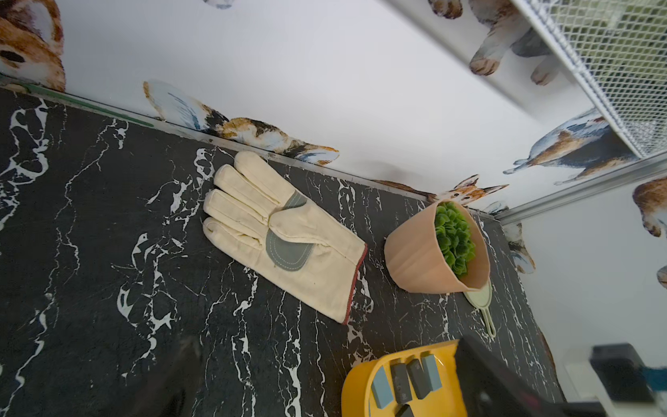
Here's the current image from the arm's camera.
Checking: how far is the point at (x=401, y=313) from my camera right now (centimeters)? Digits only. 46
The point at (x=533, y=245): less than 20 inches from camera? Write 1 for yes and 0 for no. 0
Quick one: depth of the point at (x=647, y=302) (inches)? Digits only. 24
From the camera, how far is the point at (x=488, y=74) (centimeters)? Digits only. 35
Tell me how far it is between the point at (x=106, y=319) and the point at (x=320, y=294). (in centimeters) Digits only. 23
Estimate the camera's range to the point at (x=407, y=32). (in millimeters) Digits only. 289
